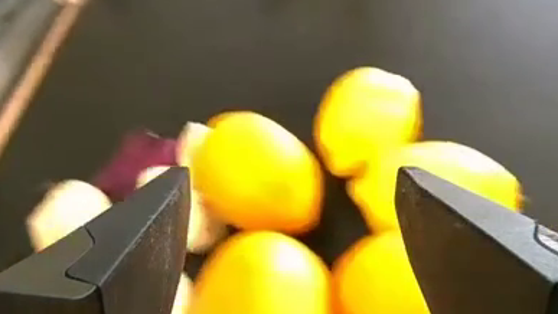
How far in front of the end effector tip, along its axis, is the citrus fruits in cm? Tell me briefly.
Roughly 10.9cm.
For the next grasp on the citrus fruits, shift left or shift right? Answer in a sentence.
I'm going with left.
